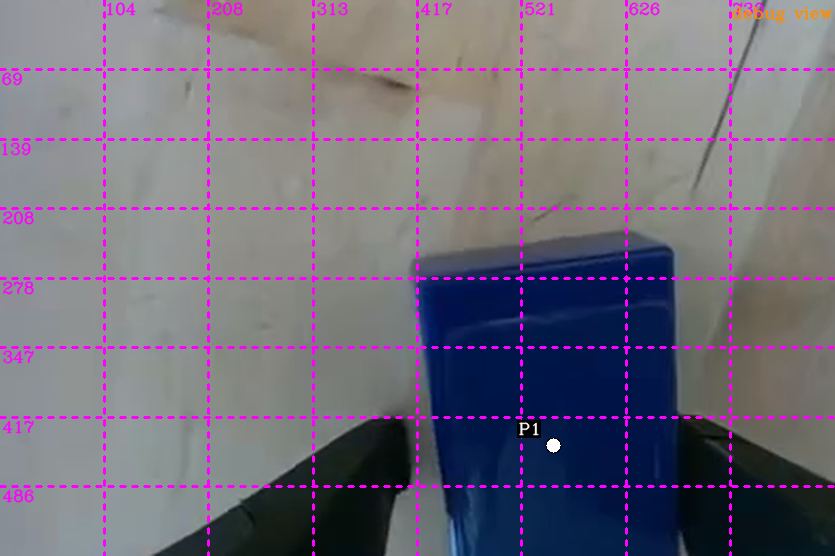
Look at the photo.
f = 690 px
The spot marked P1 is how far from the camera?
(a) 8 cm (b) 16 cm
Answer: a
